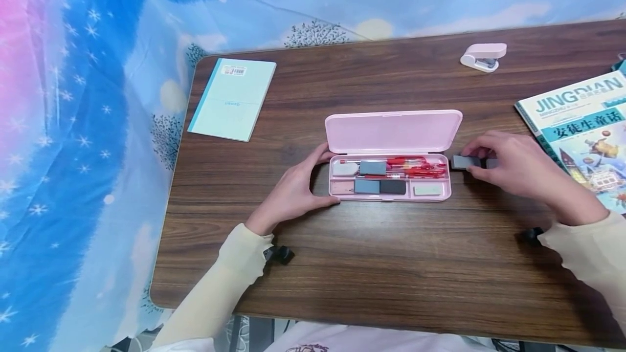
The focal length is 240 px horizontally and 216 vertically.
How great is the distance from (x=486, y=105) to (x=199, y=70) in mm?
607

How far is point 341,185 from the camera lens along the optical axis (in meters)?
0.44

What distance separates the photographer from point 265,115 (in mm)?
510

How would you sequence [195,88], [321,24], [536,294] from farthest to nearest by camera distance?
1. [195,88]
2. [321,24]
3. [536,294]

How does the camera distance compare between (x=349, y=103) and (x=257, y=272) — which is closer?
(x=257, y=272)

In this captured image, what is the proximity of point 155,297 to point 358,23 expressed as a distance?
0.70 m

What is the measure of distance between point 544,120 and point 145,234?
724mm

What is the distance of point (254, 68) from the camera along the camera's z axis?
54.3cm

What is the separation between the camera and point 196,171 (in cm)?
49.8

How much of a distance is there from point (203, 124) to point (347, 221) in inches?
14.64

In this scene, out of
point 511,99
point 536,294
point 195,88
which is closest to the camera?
point 536,294

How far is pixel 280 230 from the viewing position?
1.455ft

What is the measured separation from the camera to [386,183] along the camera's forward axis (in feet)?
1.39

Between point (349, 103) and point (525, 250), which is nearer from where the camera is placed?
point (525, 250)

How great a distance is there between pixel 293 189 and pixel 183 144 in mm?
311

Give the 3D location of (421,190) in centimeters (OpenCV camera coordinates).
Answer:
(17.9, 2.4, 41.8)

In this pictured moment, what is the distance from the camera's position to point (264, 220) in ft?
1.17

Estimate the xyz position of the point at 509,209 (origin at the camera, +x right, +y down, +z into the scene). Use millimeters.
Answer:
(314, 59, 400)

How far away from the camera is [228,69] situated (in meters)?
0.55

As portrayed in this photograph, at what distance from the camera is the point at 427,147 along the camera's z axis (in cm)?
41.5

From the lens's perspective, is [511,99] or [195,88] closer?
[511,99]

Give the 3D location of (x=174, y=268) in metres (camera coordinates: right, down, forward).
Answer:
(-0.262, 0.185, 0.448)

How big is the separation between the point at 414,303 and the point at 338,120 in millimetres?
340
